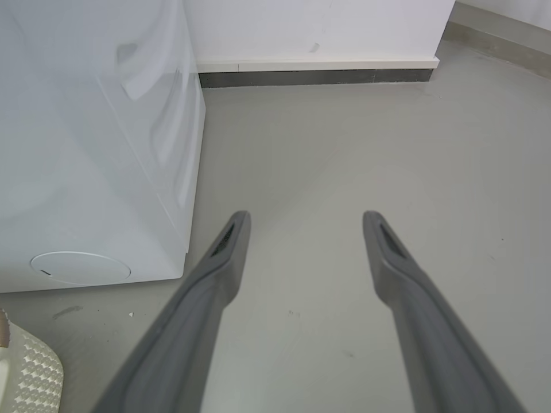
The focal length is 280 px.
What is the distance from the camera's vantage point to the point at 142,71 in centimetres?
34.9

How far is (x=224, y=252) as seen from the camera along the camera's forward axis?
91 mm

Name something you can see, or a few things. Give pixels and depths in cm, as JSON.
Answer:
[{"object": "washing machine", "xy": [50, 144], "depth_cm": 23.0}]

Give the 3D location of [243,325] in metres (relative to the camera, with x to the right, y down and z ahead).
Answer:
(-0.046, 0.177, 0.428)

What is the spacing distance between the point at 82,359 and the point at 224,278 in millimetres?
448

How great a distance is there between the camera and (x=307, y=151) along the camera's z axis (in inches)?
25.95

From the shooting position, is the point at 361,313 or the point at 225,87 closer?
the point at 361,313

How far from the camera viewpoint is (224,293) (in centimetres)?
8.7

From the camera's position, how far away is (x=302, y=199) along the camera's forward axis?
1.875ft

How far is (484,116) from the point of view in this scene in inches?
28.52

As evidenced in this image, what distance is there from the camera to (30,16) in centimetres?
17.1

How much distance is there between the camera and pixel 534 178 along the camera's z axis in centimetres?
57.9

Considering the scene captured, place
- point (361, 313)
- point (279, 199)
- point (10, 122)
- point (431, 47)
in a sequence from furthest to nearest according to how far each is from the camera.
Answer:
point (431, 47)
point (279, 199)
point (361, 313)
point (10, 122)

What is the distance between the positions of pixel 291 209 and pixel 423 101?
546 millimetres

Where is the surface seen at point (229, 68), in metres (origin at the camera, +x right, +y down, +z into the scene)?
(-0.125, -0.383, 0.791)

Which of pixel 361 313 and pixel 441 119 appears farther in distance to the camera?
pixel 441 119

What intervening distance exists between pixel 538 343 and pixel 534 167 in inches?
16.95

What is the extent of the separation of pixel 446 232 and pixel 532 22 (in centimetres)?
122.2
